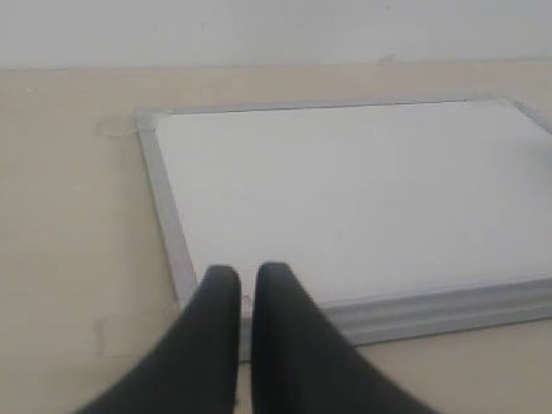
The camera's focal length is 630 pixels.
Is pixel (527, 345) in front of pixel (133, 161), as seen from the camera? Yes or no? yes
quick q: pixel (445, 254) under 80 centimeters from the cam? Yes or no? yes
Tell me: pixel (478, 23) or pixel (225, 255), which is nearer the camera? pixel (225, 255)
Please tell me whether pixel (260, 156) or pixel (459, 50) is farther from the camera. pixel (459, 50)
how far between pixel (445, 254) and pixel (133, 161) 25.4 centimeters
